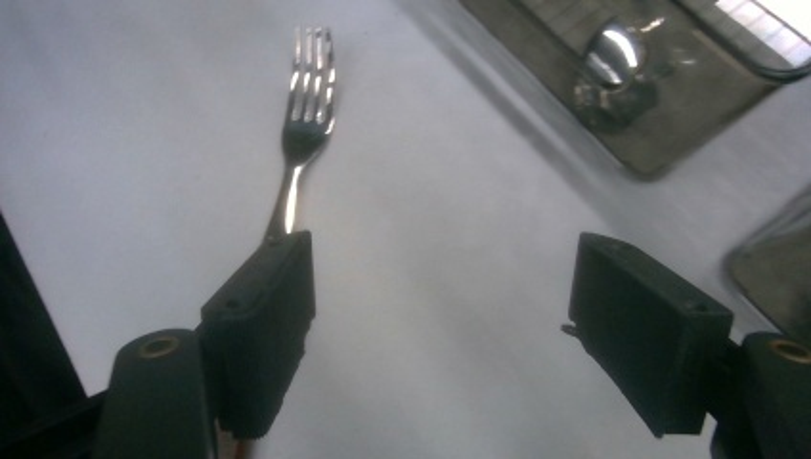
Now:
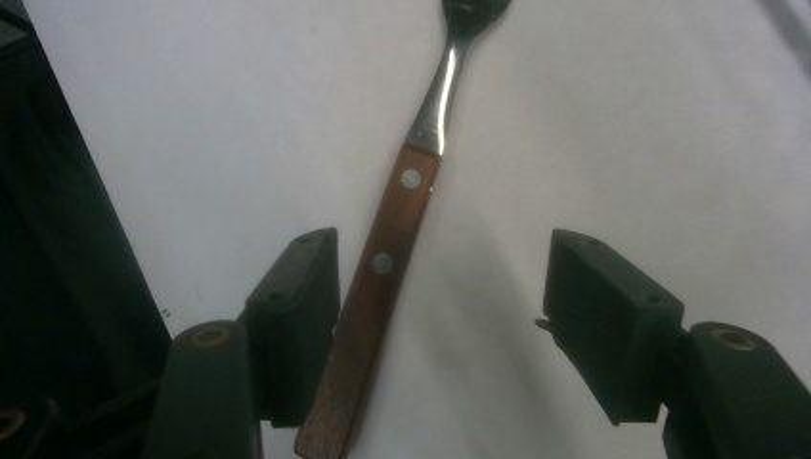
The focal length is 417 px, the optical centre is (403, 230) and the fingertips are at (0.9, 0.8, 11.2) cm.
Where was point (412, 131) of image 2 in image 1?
[271, 225]
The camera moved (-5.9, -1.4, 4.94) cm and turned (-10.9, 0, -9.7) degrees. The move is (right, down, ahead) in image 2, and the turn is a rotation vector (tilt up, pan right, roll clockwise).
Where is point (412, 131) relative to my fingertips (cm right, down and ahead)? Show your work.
Same point in image 1: (271, 225)
Lens distortion: small
Without the rotation = (271, 225) rotated by (10.9, 0, 9.7) degrees = (277, 122)
Parallax in x = 277 - 412 = -135 px
Pixels from centre = 277 - 403 = -126 px
Depth = (focal length · move right - pixels from centre · move ahead) / parallax = (417 · (-5.9) - (-126) · 4.94) / (-135) = (-2460.3 - (-622.44)) / (-135) = -1837.86 / (-135) = 13.6 cm
Right of the camera = (x - centre x) · depth / focal length = (412 - 403) · 13.6 / 417 = 0.3 cm
Down from the camera = (y - centre y) · depth / focal length = (131 - 230) · 13.6 / 417 = -3.2 cm
Offset = (right, down, depth) - fingertips = (0.3, -3.2, 13.6) - (0.9, 0.8, 11.2) = (-0.6, -4.0, 2.4) cm
Between the fingers? no
